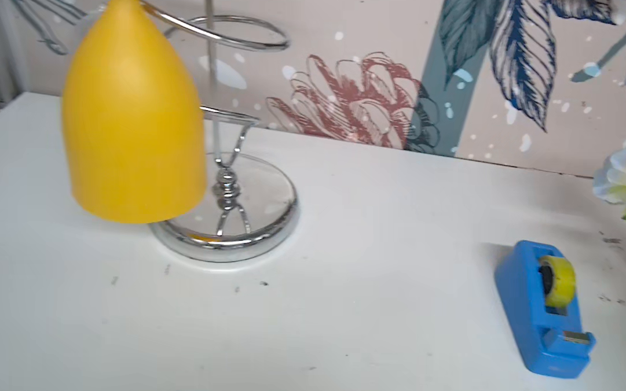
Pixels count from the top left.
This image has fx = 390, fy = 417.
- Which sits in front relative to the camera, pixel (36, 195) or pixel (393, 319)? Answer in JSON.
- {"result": "pixel (393, 319)"}
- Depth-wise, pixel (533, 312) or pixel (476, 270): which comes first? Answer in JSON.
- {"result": "pixel (533, 312)"}
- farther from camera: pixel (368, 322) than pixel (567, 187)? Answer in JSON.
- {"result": false}
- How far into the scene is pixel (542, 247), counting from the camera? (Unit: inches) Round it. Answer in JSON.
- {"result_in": 15}
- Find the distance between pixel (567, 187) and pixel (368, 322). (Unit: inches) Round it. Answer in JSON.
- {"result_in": 17}
